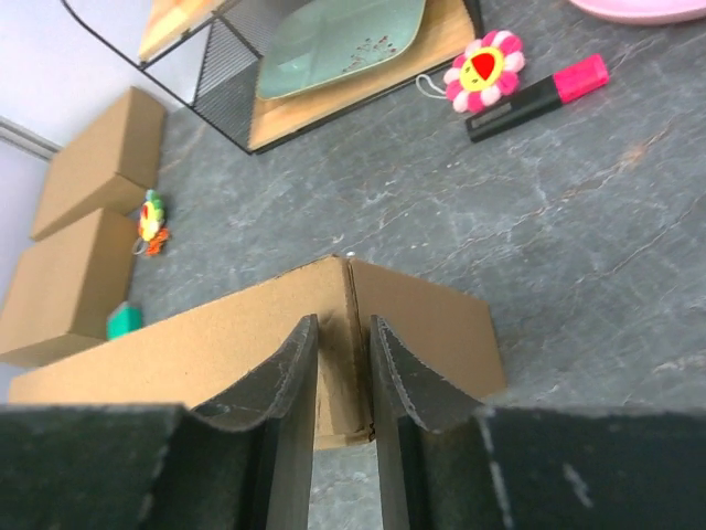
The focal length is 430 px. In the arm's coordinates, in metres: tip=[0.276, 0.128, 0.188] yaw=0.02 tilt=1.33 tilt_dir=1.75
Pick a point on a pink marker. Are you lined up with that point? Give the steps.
Pink marker: pixel (559, 88)
Where the gripper would land if lowered vertically: (345, 326)
Gap right in the picture ≈ 0.083 m
Gap up in the picture ≈ 0.207 m
Picture right, in the arm's axes = (cos(yaw), sin(yaw)) = (cos(0.02), sin(0.02)) = (1.000, 0.020)
Picture up, in the arm's axes = (-sin(yaw), cos(yaw)) = (-0.020, 1.000)
Move = gap right * picture right + gap up * picture up = 0.083 * (1.000, 0.020) + 0.207 * (-0.020, 1.000) = (0.079, 0.209) m
Target = tip + move = (0.276, 0.128) + (0.079, 0.209) = (0.355, 0.337) m
Distance to move = sqrt(0.079^2 + 0.209^2) = 0.223 m
Lined up (within 0.02 m)? 0.223 >= 0.02, so no
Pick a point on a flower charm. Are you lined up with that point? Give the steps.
Flower charm: pixel (481, 76)
Where the gripper would land if lowered vertically: (345, 326)
Gap right in the picture ≈ 0.029 m
Gap up in the picture ≈ 0.251 m
Picture right, in the arm's axes = (cos(yaw), sin(yaw)) = (cos(0.02), sin(0.02)) = (1.000, 0.020)
Picture up, in the arm's axes = (-sin(yaw), cos(yaw)) = (-0.020, 1.000)
Move = gap right * picture right + gap up * picture up = 0.029 * (1.000, 0.020) + 0.251 * (-0.020, 1.000) = (0.024, 0.252) m
Target = tip + move = (0.276, 0.128) + (0.024, 0.252) = (0.300, 0.380) m
Distance to move = sqrt(0.024^2 + 0.252^2) = 0.253 m
Lined up (within 0.02 m)? 0.253 >= 0.02, so no
